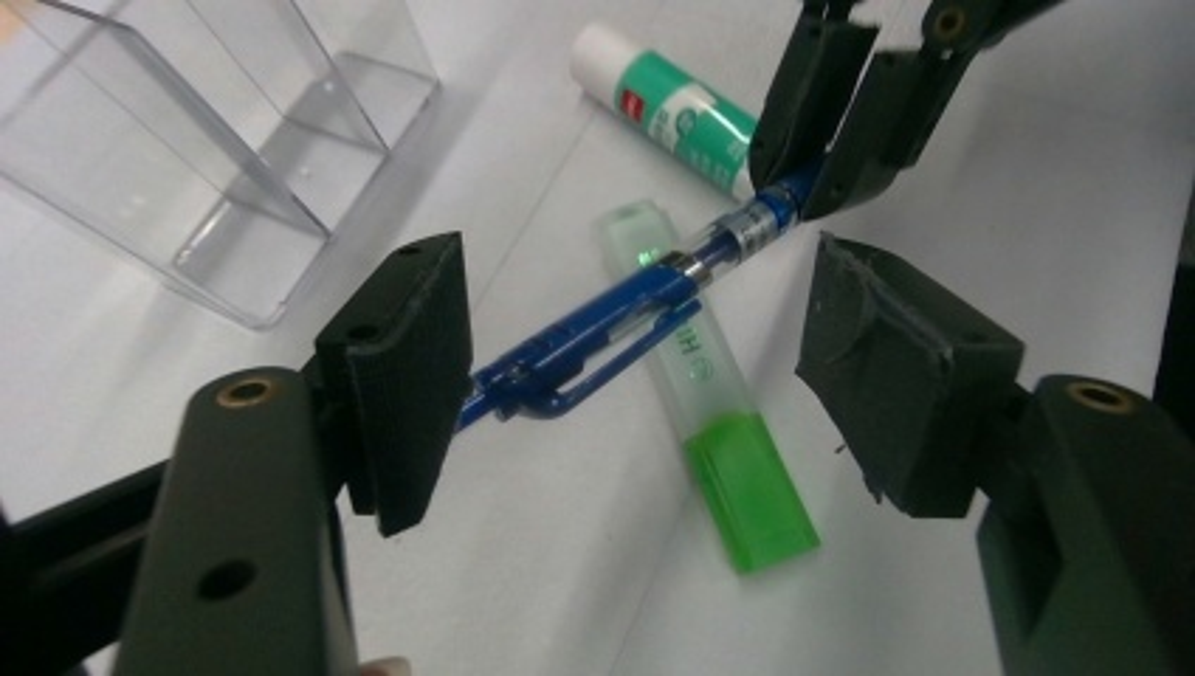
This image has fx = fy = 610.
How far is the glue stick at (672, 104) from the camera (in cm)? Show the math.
Physical size: about 2.4 cm
Endpoints: (649, 137), (692, 78)
Apparent size = sqrt((692 - 649)^2 + (137 - 78)^2) = 73 px
Distance = focal length * physical size / apparent size = 610 * 2.4 / 73 = 20.1 cm
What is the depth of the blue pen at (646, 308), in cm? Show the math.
Physical size: about 1.4 cm
Endpoints: (627, 279), (664, 336)
Apparent size = sqrt((664 - 627)^2 + (336 - 279)^2) = 68 px
Distance = focal length * physical size / apparent size = 610 * 1.4 / 68 = 12.6 cm
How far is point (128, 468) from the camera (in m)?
0.206
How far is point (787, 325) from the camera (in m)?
0.197
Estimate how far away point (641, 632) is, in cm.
16.8
